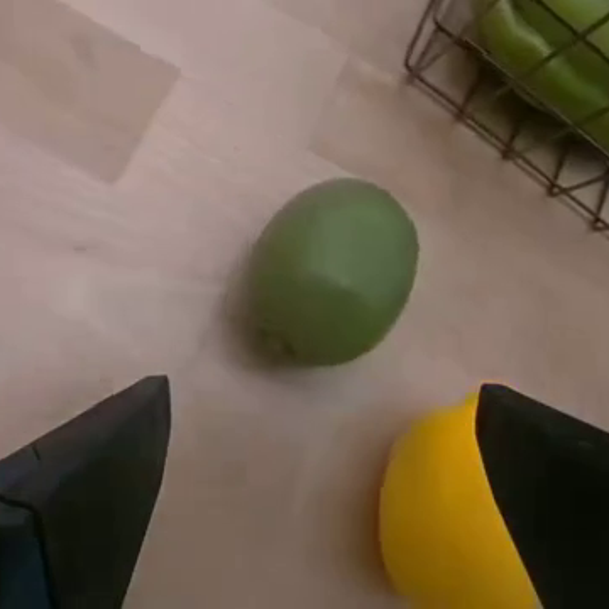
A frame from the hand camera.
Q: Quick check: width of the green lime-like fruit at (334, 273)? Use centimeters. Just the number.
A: 5.2
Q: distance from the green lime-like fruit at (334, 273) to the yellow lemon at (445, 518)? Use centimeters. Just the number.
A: 7.8
